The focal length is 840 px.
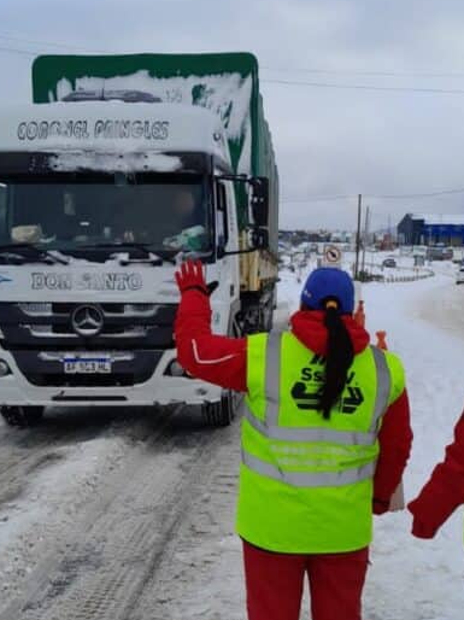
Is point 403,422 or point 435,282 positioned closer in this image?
point 403,422

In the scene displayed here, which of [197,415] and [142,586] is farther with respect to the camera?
[197,415]

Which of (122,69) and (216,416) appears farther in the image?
(122,69)

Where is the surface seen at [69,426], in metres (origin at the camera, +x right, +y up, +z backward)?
(-1.68, -1.20, -8.63)

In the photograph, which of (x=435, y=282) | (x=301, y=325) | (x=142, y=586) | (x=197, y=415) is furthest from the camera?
(x=435, y=282)

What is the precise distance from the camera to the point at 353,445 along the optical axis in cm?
287

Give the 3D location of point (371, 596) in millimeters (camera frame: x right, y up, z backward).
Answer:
(725, -1483, -4292)

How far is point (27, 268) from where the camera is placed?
291 inches

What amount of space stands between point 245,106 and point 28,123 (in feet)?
11.7

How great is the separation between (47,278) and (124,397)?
1.25 metres

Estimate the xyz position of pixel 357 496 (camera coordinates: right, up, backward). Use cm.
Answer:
(44, -65, -290)

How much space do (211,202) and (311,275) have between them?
16.1ft

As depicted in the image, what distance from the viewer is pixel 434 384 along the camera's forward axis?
37.8ft

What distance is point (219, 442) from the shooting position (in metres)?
8.04

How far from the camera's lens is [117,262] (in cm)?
738

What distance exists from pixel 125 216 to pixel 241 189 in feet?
7.02

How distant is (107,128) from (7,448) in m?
3.07

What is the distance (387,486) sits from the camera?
118 inches

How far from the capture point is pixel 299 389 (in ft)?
9.32

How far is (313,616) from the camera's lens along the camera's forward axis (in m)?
3.03

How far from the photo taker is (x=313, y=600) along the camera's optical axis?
118 inches

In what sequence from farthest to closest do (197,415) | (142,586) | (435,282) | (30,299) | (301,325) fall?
1. (435,282)
2. (197,415)
3. (30,299)
4. (142,586)
5. (301,325)

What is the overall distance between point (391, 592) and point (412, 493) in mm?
2068
